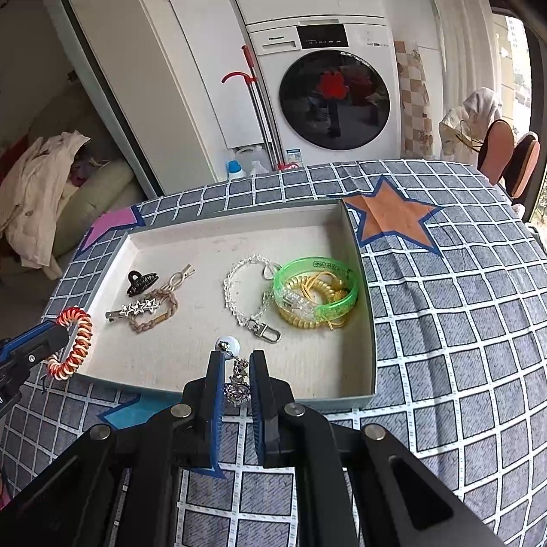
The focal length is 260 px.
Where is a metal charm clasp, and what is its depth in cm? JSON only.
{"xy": [257, 328], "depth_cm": 22.8}
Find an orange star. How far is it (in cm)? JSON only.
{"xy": [386, 214], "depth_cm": 27.4}
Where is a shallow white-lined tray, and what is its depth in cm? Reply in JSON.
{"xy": [323, 363], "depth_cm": 19.5}
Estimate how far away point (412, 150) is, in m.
0.94
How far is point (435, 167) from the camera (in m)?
0.30
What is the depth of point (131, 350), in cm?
25.7
